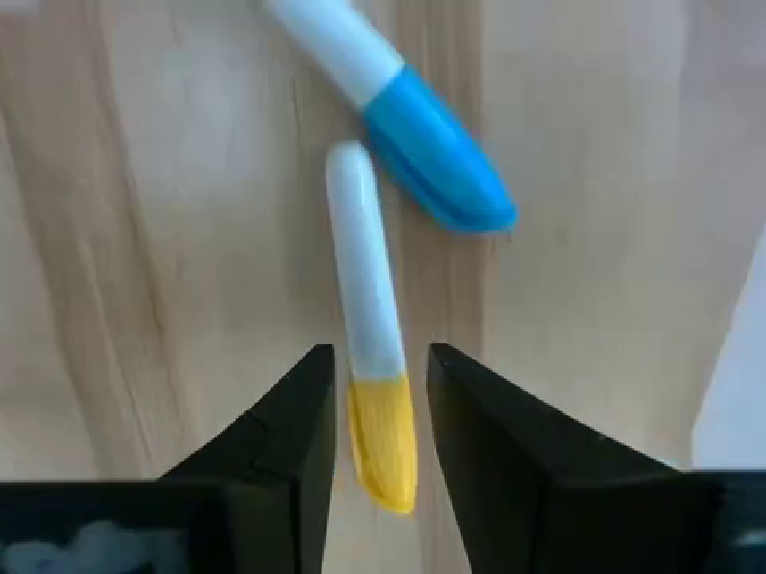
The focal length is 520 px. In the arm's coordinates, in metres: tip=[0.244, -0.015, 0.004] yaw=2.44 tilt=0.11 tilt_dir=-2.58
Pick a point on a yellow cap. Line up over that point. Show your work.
Yellow cap: pixel (383, 439)
Spot straight below the gripper: (388, 366)
Error right in the image: about -0.001 m
Error up in the image: about -0.016 m
Image right, in the arm's axes = (cos(yaw), sin(yaw)) = (cos(2.44), sin(2.44)) = (-0.764, 0.645)
Image up, in the arm's axes = (-sin(yaw), cos(yaw)) = (-0.645, -0.764)
Move = error right * image right + error up * image up = -0.001 * (-0.764, 0.645) + (-0.016) * (-0.645, -0.764) = (0.011, 0.012) m
New position = tip + move = (0.244, -0.015) + (0.011, 0.012) = (0.255, -0.003) m
Distance to move = sqrt(0.011^2 + 0.012^2) = 0.016 m
Lined up before the move (within 0.02 m)? 0.016 < 0.02, so yes
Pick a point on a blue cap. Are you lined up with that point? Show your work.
Blue cap: pixel (393, 102)
Spot straight below the gripper: (388, 366)
Error right in the image: about 0.000 m
Error up in the image: about 0.055 m
Image right, in the arm's axes = (cos(yaw), sin(yaw)) = (cos(2.44), sin(2.44)) = (-0.764, 0.645)
Image up, in the arm's axes = (-sin(yaw), cos(yaw)) = (-0.645, -0.764)
Move = error right * image right + error up * image up = 0.000 * (-0.764, 0.645) + 0.055 * (-0.645, -0.764) = (-0.035, -0.042) m
New position = tip + move = (0.244, -0.015) + (-0.035, -0.042) = (0.209, -0.057) m
Distance to move = sqrt((-0.035)^2 + (-0.042)^2) = 0.055 m
Lined up (within 0.02 m)? 0.055 >= 0.02, so no
